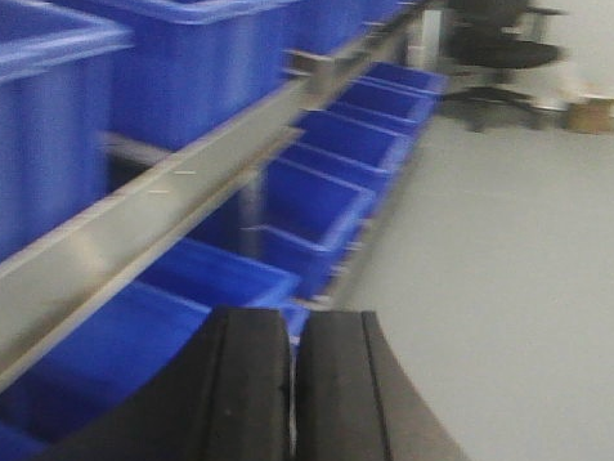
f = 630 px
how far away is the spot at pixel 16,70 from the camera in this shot Roughly 42.5 centimetres.
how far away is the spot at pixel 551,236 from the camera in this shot Roughly 230.6 centimetres.
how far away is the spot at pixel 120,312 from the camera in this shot Roughly 86.9 centimetres.
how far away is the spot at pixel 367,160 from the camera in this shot Roughly 206.7 centimetres.
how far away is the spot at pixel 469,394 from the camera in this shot Roughly 153.4 centimetres.
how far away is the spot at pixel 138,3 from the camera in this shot Roughly 64.1 centimetres.
